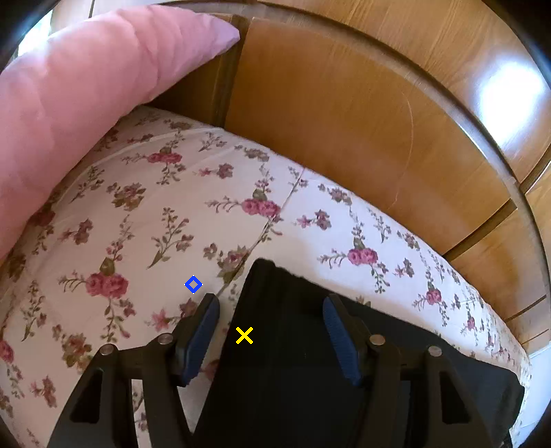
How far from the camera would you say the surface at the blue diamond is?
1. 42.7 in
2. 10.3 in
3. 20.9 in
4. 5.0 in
4.
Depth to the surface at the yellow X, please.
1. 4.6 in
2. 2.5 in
1.
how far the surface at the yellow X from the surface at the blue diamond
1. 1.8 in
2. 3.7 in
1.
